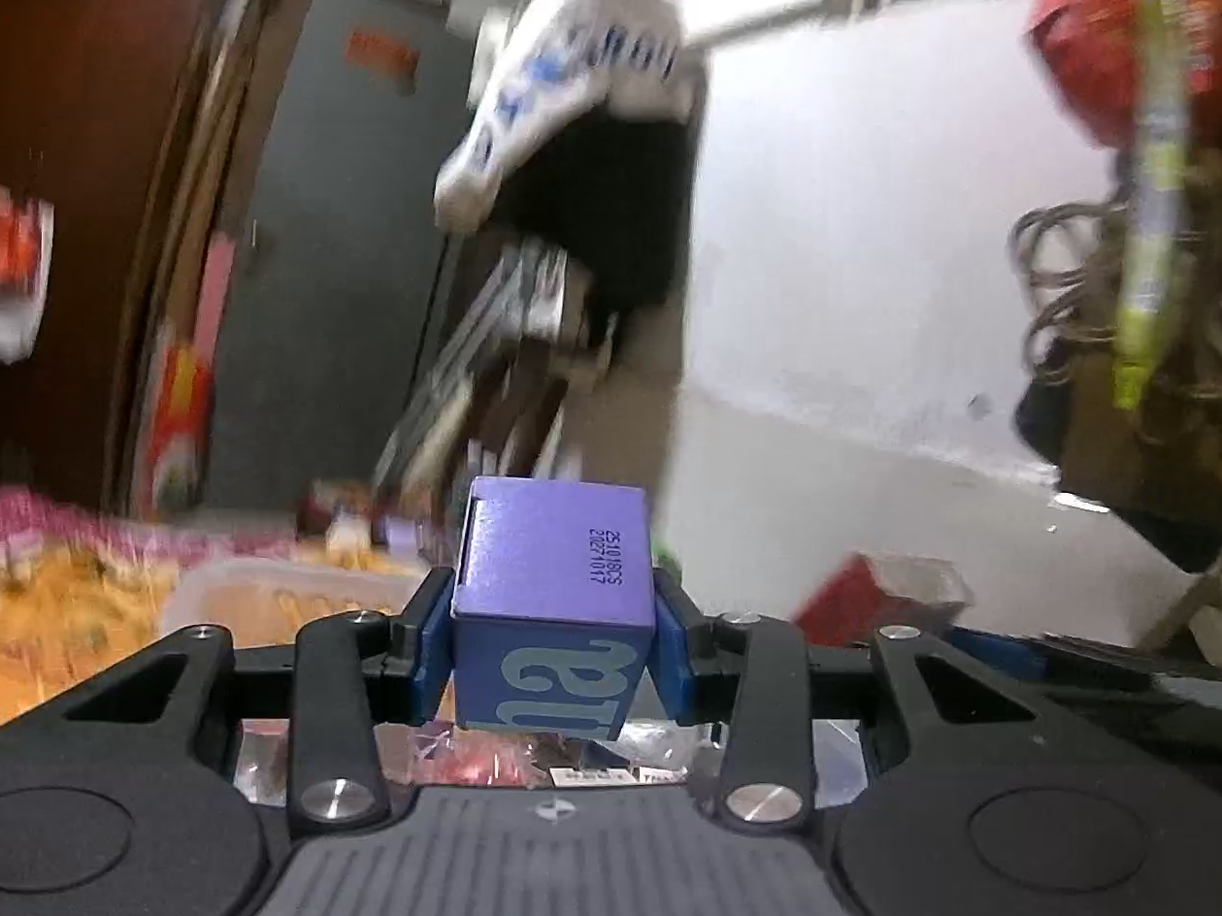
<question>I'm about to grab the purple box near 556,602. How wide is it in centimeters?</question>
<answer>around 3.6 centimetres</answer>
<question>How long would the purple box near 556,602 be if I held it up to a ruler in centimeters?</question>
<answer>around 5.2 centimetres</answer>
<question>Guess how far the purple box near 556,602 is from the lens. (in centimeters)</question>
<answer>around 12.5 centimetres</answer>
